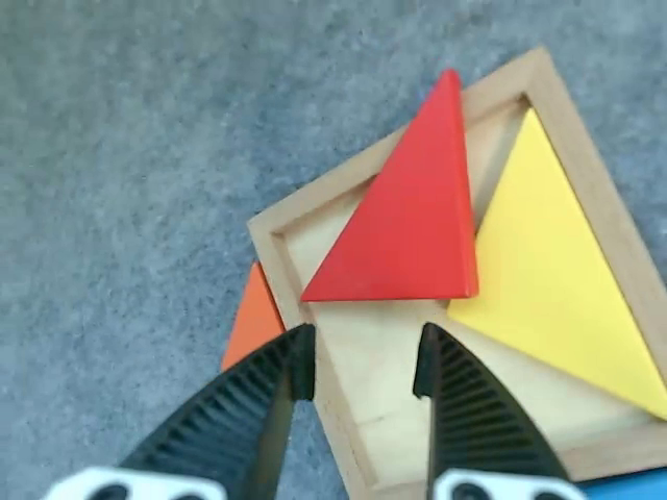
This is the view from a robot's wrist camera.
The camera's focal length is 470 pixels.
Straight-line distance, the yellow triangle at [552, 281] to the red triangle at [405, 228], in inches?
Measured in 3D, the distance from the yellow triangle at [552, 281] to the red triangle at [405, 228] is 1.8 inches.
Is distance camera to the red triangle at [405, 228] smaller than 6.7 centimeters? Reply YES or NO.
NO
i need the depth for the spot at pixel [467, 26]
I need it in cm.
The spot at pixel [467, 26] has a depth from the camera of 15.4 centimeters.
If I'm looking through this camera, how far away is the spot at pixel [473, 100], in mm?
The spot at pixel [473, 100] lies at roughly 148 millimeters from the camera.
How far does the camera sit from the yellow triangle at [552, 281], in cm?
The distance between the lens and the yellow triangle at [552, 281] is 14.2 centimeters.
